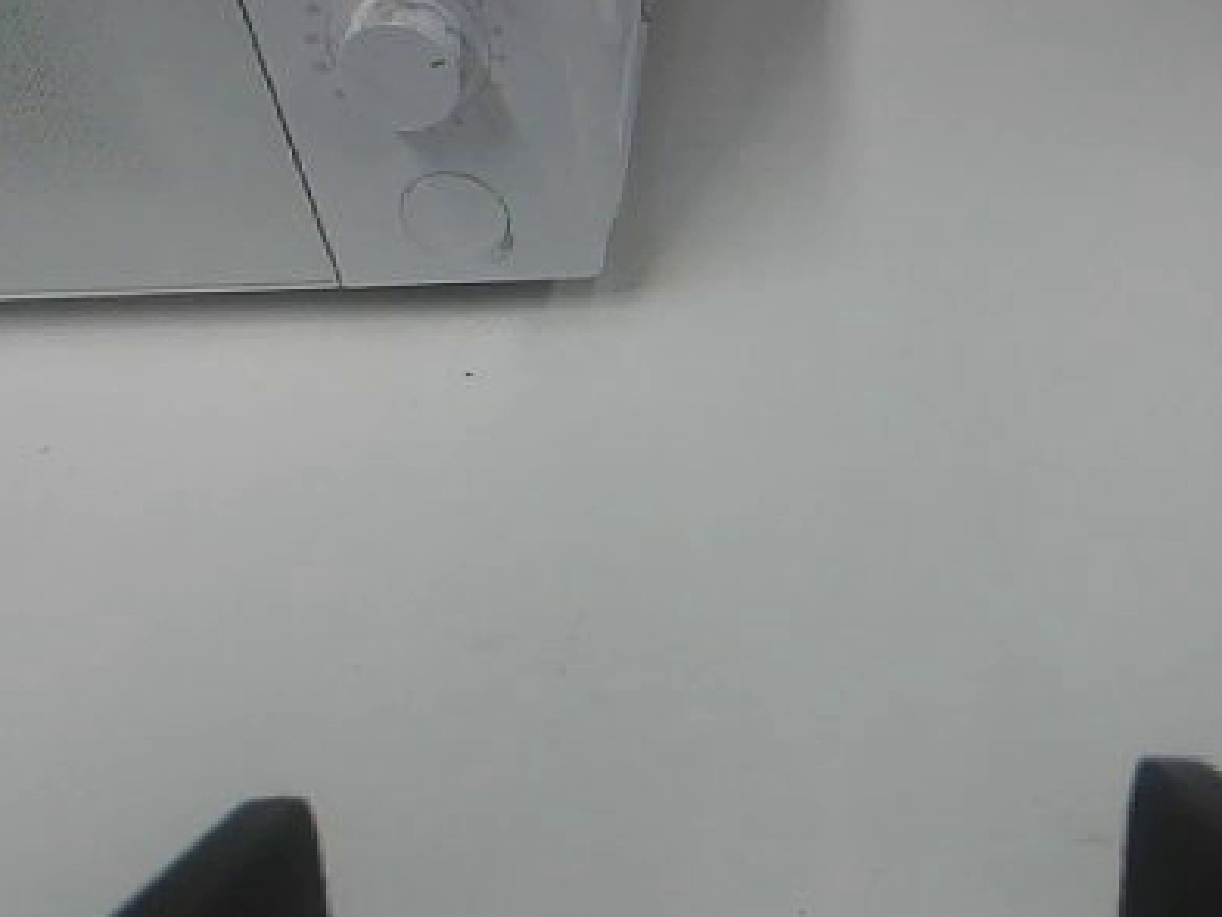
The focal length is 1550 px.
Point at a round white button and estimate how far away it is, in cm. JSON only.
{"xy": [452, 216], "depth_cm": 50.4}
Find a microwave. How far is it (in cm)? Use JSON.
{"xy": [38, 45], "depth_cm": 46.4}
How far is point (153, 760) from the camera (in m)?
0.44
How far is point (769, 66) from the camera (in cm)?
63.9
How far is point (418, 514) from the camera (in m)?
0.49
